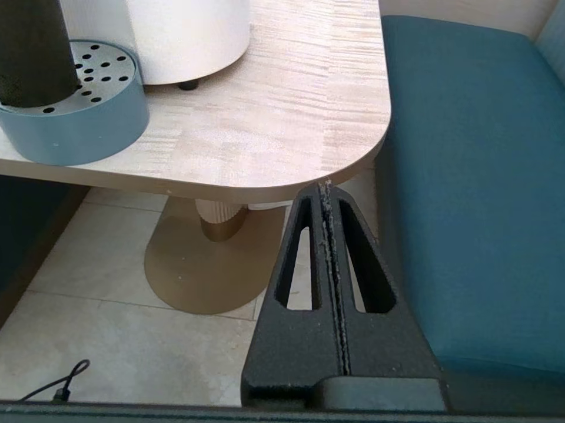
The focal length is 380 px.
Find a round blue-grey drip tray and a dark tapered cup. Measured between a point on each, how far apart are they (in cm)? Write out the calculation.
Round blue-grey drip tray: pixel (79, 126), depth: about 28.3 cm
Dark tapered cup: pixel (9, 49), depth: about 24.5 cm
Gap across the image: about 5.0 cm
Depth gap = 28.3 - 24.5 = 3.8 cm
Straight-line distance = sqrt(gap across the image^2 + depth gap^2) = sqrt(5.0^2 + 3.8^2) = 6.3 cm
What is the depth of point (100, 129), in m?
0.295
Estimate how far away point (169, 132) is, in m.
0.338
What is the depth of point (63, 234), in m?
1.064
